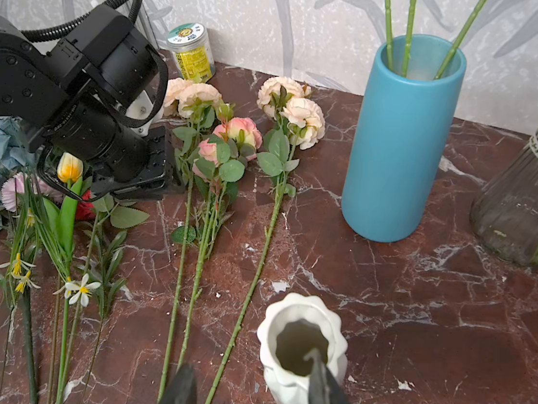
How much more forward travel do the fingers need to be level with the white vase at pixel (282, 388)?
About 0.069 m.

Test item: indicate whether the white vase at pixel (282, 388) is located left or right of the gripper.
Right.

